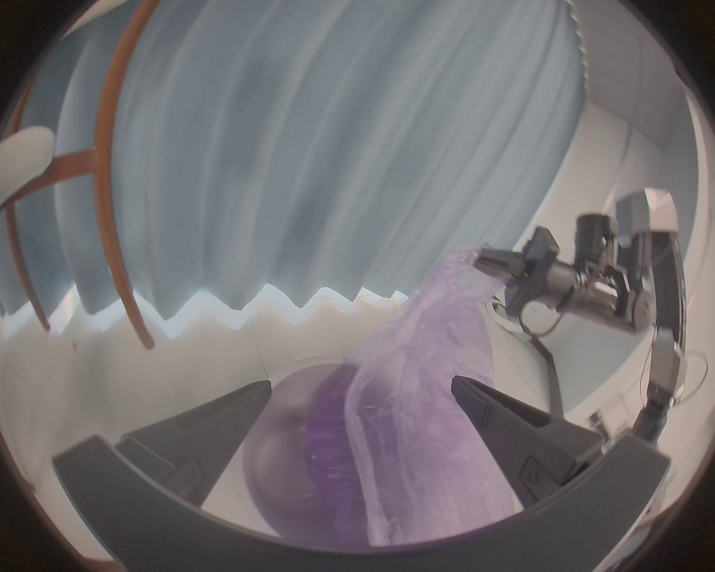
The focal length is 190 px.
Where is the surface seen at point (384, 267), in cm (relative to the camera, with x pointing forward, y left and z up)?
(77.5, -11.3, 7.5)

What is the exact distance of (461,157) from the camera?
0.547 m

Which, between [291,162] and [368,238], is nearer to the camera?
[291,162]

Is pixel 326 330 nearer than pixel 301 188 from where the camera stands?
No

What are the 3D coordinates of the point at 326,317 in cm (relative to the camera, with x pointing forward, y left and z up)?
(63.0, 10.0, -10.2)

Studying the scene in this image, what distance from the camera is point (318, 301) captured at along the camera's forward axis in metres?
0.675

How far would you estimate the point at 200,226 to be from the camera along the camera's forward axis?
0.324 m

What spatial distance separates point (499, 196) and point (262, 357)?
49.77 inches

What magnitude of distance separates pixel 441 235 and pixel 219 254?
82.1cm

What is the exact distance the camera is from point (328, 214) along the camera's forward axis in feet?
1.368

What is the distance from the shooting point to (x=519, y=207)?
1053 mm

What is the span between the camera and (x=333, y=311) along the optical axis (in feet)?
2.200

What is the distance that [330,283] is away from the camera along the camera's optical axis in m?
0.685

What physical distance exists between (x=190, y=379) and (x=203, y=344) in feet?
0.296

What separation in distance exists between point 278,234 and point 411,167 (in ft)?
1.352

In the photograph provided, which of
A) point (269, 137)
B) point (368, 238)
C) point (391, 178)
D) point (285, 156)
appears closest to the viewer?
point (269, 137)

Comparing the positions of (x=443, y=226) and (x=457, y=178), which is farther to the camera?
(x=443, y=226)

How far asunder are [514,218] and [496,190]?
558 mm

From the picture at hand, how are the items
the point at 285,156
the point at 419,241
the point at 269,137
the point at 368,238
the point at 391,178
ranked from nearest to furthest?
the point at 269,137 → the point at 285,156 → the point at 391,178 → the point at 368,238 → the point at 419,241

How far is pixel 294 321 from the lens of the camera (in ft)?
1.816

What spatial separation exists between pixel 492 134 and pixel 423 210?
1.403ft

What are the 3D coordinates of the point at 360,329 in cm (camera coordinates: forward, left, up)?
(65.8, -1.3, -14.9)

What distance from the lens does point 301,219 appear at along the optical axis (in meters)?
0.450
